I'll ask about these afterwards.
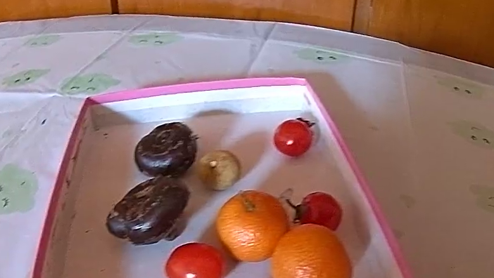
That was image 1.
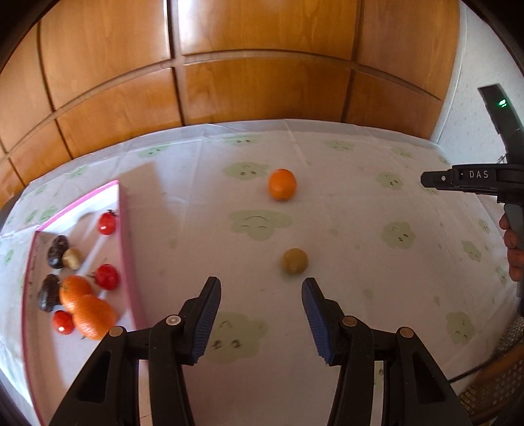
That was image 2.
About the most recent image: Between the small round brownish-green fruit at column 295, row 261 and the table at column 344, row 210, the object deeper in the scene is the table.
